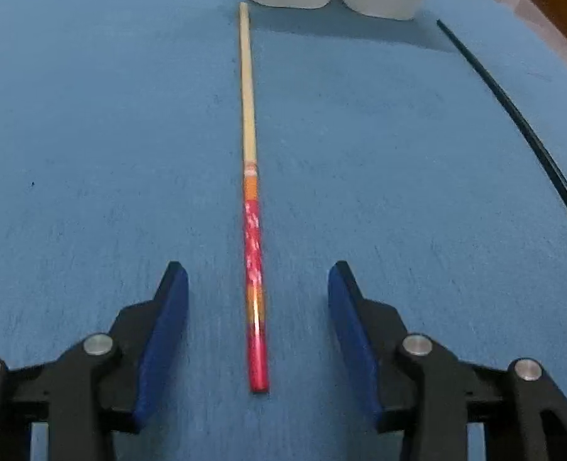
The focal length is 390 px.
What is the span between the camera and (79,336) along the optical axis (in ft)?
0.367

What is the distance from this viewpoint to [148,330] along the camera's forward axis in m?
0.087

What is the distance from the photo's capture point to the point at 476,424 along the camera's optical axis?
112 millimetres

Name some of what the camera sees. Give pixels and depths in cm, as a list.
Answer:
- red-handled wooden chopstick (251, 144): 16.0 cm

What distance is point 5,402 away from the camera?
0.193ft

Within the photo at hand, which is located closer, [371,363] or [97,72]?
[371,363]

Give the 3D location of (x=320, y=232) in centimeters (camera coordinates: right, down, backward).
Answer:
(1.4, 0.1, -14.7)

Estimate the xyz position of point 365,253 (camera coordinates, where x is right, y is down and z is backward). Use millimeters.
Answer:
(31, 9, -144)

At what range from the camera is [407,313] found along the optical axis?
0.133m

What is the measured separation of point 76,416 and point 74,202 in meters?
0.103

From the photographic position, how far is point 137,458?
9.5cm

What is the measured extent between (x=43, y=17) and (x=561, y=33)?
8.765 ft

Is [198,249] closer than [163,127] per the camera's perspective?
Yes

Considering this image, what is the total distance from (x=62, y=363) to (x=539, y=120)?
0.928 ft

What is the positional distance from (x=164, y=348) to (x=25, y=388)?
1.47 inches

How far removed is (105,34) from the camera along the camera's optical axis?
0.203 m

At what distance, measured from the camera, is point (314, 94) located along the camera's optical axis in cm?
19.0
